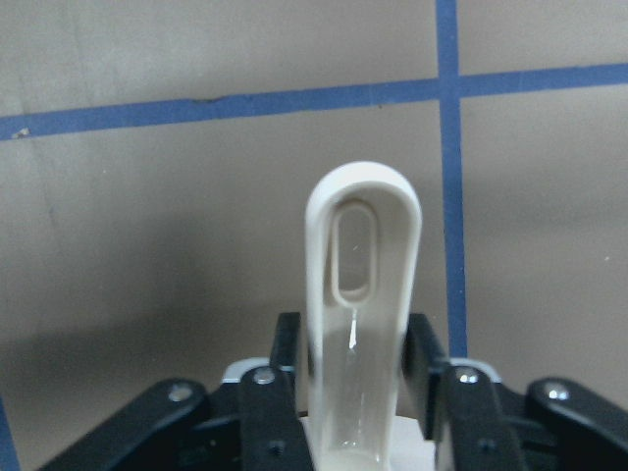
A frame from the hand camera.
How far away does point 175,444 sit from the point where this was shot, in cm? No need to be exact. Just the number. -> 9
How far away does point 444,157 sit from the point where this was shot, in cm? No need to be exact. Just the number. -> 22
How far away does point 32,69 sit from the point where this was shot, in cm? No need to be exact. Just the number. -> 20
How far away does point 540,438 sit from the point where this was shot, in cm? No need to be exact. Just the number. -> 10
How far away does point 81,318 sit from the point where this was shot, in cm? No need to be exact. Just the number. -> 22
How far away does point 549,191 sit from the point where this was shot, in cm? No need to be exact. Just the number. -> 22
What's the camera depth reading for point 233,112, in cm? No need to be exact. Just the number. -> 21
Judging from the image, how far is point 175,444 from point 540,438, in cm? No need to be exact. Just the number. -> 8
